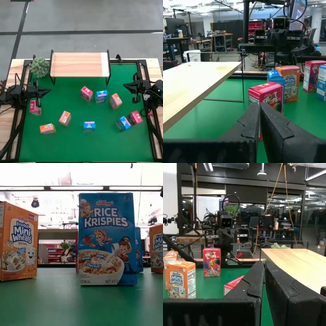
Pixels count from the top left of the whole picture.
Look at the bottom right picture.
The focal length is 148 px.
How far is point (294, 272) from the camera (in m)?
0.324
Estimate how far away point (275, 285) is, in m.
0.078
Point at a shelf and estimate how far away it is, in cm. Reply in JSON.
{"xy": [307, 269], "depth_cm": 34.6}
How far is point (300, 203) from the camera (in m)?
4.744
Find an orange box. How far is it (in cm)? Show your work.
Pixel: (180, 279)
Edges: (165, 279), (195, 278)
Apparent size = √((195 - 165)² + (279 - 278)²) = 30 px
Real size ≈ 9.0 cm
Depth = focal length · real size / apparent size = 148 · 9.0 / 30 = 44.4 cm
